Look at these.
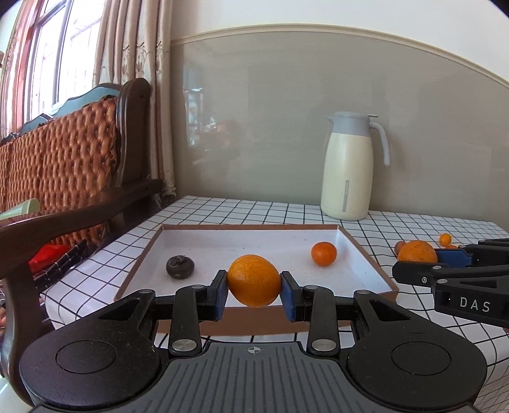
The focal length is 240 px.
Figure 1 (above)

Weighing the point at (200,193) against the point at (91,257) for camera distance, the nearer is the point at (91,257).
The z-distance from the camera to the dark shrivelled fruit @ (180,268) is 33 centimeters.
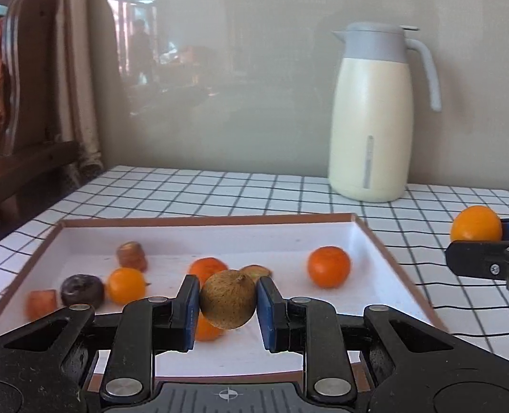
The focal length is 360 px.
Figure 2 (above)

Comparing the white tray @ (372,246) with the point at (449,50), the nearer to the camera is the white tray @ (372,246).
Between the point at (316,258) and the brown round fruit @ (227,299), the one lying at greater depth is the point at (316,258).
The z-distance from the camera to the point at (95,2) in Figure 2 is 61 centimeters.
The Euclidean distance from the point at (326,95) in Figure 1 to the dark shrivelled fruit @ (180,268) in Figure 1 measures 60 centimeters.
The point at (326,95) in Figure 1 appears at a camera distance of 60 centimeters.
